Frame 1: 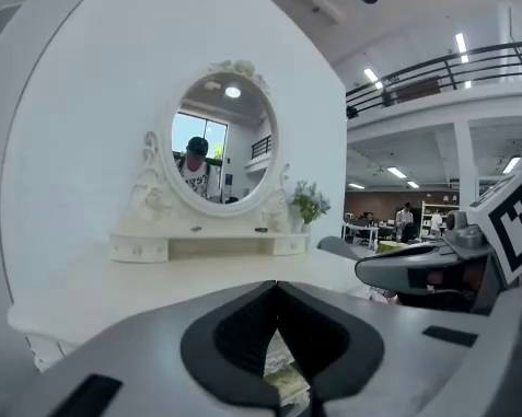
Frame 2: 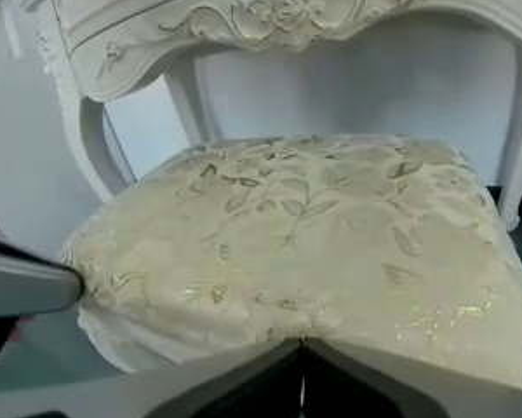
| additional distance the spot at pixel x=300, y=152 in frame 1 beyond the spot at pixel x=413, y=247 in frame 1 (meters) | 0.712 |
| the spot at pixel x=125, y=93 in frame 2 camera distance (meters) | 0.355 |
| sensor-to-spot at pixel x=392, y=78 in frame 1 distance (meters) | 2.252 |
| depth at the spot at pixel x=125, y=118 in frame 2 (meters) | 0.990 |
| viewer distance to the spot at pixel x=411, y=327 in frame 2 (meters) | 0.098 |
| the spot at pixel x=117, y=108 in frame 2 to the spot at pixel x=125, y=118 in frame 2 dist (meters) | 0.055 |
